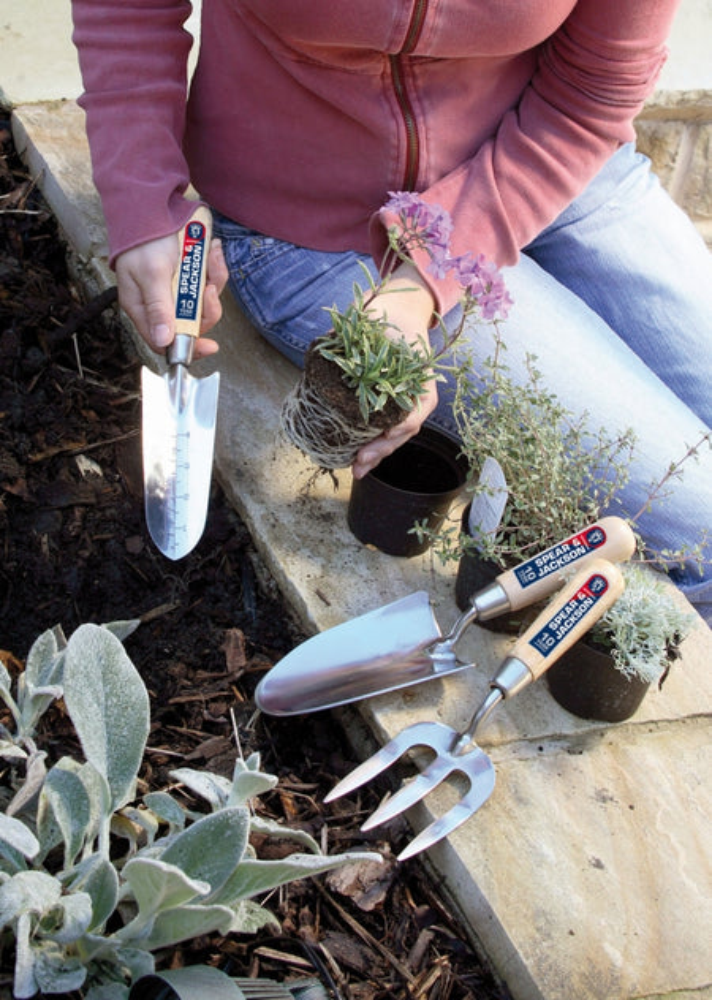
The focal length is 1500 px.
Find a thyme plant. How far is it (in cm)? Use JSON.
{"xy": [530, 462], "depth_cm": 107.3}
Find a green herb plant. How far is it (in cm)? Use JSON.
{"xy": [382, 344], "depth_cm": 103.0}
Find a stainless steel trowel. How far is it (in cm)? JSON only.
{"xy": [420, 635], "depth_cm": 105.2}
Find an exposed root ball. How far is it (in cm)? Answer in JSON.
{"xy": [321, 429], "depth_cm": 107.1}
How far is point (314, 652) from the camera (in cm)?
103.3
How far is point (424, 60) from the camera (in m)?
1.12
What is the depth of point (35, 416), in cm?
117.8
